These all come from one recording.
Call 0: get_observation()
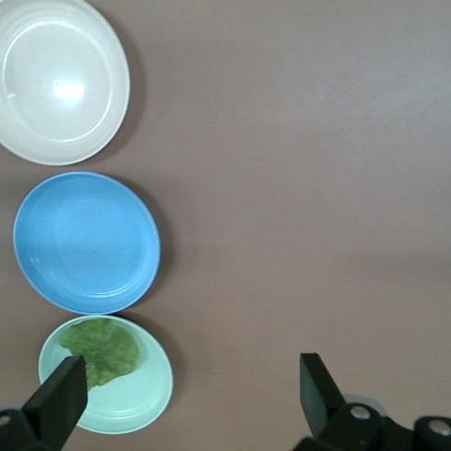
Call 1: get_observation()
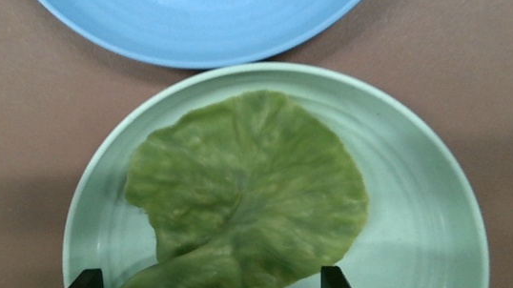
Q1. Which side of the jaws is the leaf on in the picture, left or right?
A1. Right

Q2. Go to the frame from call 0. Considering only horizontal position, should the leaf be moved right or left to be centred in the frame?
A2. Right

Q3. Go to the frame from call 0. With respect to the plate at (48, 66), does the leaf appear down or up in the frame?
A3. Down

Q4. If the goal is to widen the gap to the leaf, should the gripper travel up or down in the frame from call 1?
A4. Down

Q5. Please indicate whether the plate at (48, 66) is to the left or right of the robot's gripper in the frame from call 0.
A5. Left

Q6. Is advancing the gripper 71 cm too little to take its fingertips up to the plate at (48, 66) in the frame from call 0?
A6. No

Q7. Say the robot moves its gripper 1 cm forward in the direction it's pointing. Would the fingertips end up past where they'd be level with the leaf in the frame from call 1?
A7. No

